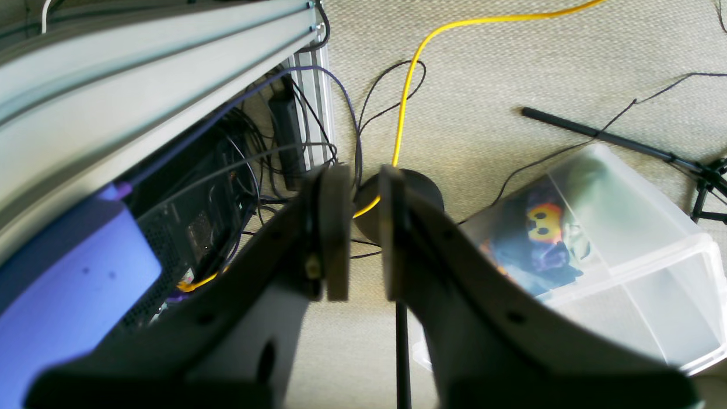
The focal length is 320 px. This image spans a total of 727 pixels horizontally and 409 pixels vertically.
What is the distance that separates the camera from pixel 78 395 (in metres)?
0.040

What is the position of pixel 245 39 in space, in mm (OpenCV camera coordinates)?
(-103, -144, 278)

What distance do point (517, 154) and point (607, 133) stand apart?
0.170m

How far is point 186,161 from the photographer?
527 mm

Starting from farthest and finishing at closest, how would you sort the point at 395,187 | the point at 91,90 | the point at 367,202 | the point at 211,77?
1. the point at 367,202
2. the point at 211,77
3. the point at 91,90
4. the point at 395,187

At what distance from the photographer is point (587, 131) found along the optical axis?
2.084 feet

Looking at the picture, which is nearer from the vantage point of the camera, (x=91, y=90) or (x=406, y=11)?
(x=91, y=90)

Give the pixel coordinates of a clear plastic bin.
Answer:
(618,268)

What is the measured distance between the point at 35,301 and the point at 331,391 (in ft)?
4.979

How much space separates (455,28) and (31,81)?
0.583 metres

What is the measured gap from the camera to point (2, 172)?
0.360 feet

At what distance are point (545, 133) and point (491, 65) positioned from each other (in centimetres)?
18.7

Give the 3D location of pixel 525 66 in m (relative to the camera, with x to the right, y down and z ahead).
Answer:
(0.295, -0.252, 0.581)

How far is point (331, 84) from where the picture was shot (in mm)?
617

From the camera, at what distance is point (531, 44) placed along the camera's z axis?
1.840ft

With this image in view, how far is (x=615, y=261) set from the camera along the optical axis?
18.91 inches

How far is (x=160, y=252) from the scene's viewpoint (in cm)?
47.4

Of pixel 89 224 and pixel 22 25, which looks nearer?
pixel 89 224

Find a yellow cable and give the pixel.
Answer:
[418,52]
